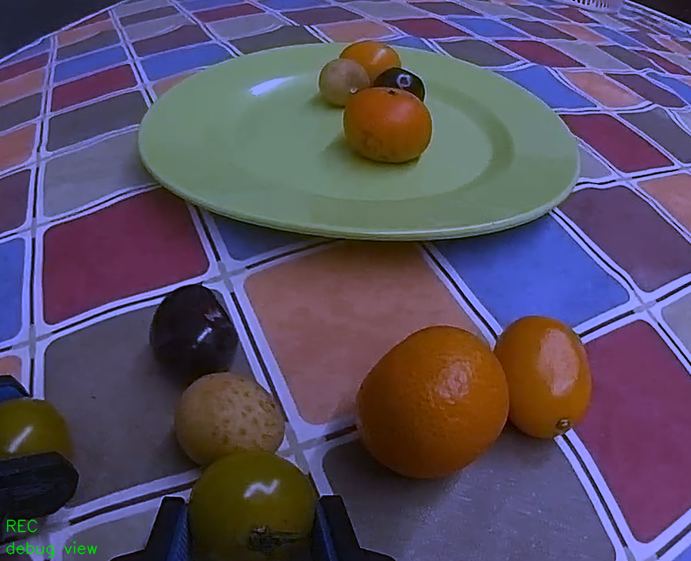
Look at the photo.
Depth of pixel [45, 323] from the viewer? The camera is 6.7 inches from pixel [45, 323].
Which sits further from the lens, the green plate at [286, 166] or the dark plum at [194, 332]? Looks like the green plate.
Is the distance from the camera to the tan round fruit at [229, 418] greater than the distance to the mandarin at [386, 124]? Nope.
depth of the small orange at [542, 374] Maybe 5.2 inches.
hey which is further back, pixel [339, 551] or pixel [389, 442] Pixel [389, 442] is deeper.
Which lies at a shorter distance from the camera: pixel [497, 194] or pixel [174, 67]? Pixel [497, 194] is closer.
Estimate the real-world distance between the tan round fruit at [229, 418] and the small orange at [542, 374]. ~3.2 inches
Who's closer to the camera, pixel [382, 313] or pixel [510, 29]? Pixel [382, 313], it seems.
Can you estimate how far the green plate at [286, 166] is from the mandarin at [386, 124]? I get 2.0 inches.
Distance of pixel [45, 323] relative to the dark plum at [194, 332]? ~2.8 inches
